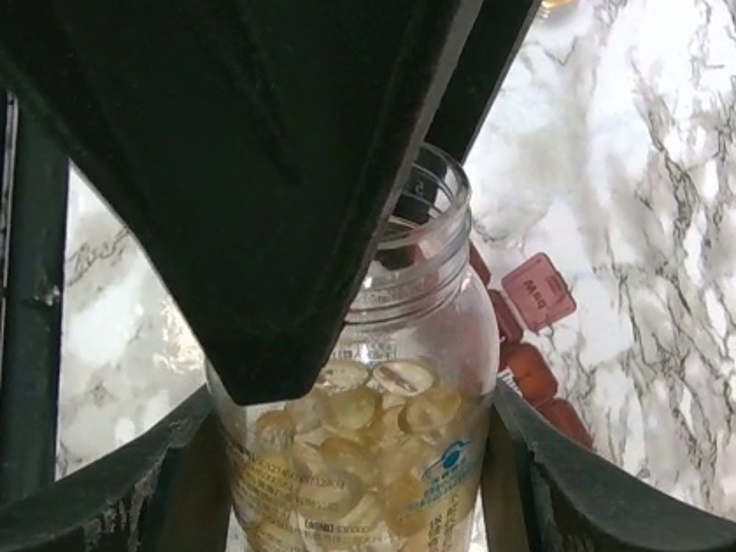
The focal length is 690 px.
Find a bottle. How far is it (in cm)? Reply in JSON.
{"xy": [353, 475], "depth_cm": 10.6}
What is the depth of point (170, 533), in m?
0.096
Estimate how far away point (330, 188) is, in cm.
7.2
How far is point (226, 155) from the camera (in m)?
0.073
